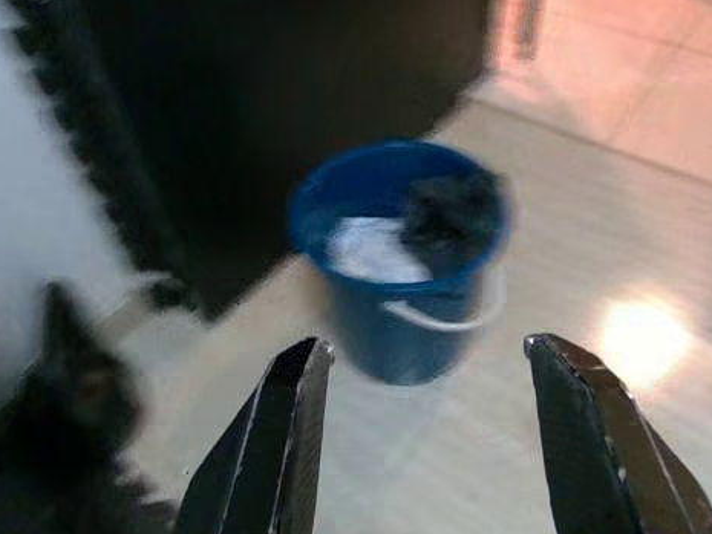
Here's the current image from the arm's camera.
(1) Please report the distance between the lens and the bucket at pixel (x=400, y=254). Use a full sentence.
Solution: In camera coordinates, the bucket at pixel (x=400, y=254) has a depth of 89.8 cm.
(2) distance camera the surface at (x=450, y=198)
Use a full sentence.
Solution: The range from the camera to the surface at (x=450, y=198) is 87.6 cm.
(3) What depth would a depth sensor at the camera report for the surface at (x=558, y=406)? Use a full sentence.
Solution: The surface at (x=558, y=406) lies at roughly 9.3 cm from the camera.
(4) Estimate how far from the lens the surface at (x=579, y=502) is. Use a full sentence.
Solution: From the lens, the surface at (x=579, y=502) is about 8.2 cm away.
